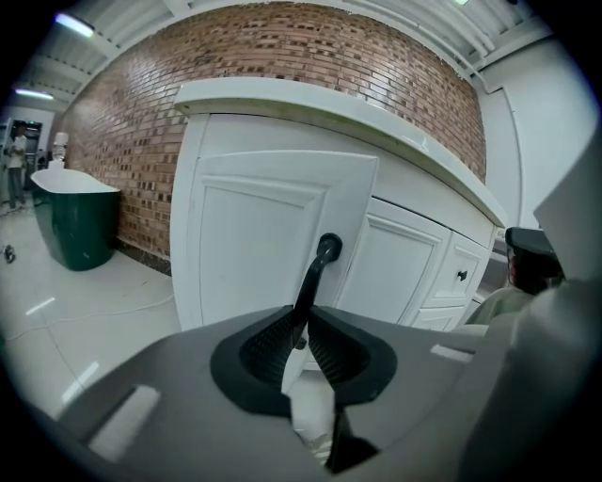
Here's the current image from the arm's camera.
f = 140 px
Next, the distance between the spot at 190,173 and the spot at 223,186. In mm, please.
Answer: 78 millimetres
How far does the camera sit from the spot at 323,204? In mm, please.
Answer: 230 millimetres
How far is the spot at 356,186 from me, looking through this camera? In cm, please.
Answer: 21.7 centimetres
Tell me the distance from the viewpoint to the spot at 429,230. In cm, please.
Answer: 25.4 centimetres
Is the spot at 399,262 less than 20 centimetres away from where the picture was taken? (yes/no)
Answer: no
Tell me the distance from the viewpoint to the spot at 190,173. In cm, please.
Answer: 21.5 centimetres
